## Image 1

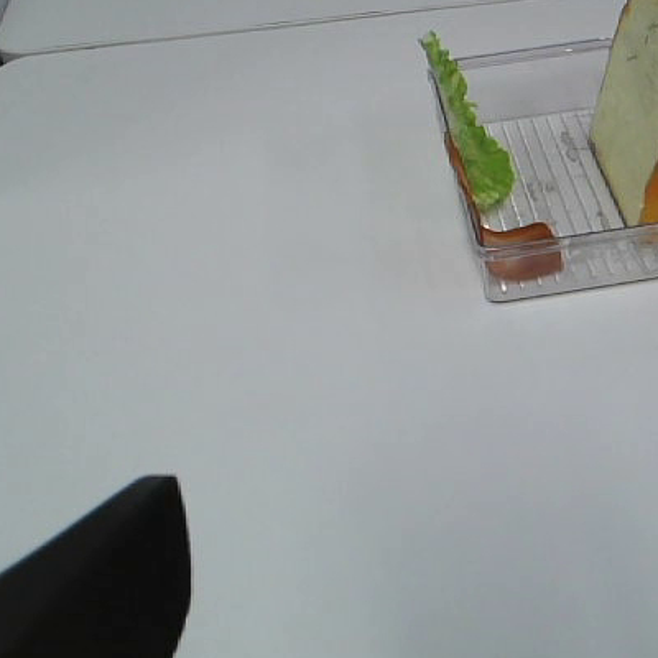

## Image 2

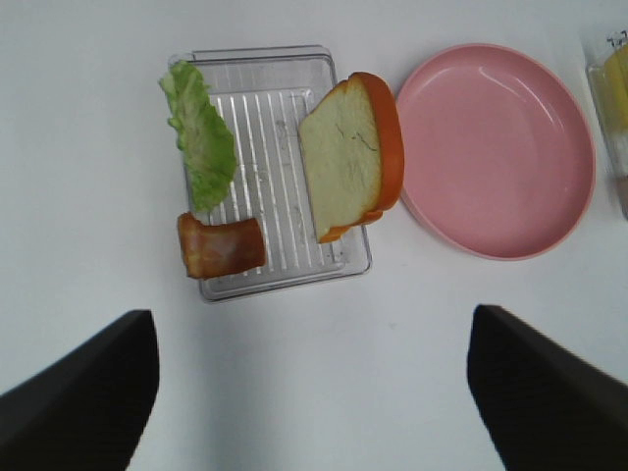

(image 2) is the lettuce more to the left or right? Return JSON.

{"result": "left"}

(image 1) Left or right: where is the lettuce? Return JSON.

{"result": "right"}

